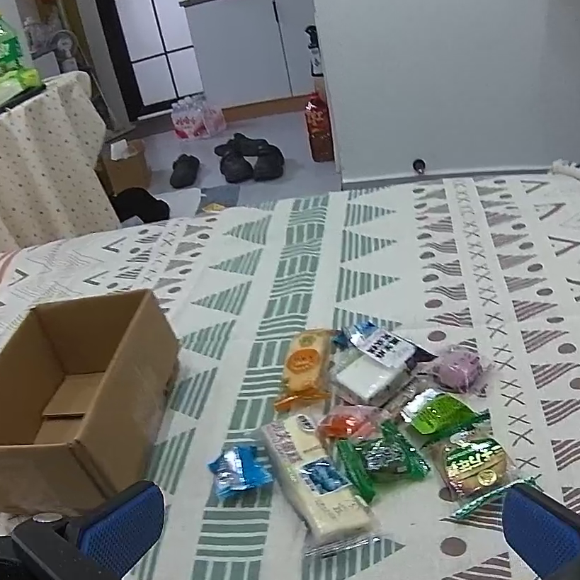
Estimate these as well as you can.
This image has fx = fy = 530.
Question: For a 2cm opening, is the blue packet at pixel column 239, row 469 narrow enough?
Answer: No

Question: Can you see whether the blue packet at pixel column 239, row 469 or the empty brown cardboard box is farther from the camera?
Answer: That's the empty brown cardboard box.

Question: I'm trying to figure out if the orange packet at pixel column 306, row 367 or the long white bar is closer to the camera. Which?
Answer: The long white bar sits closer.

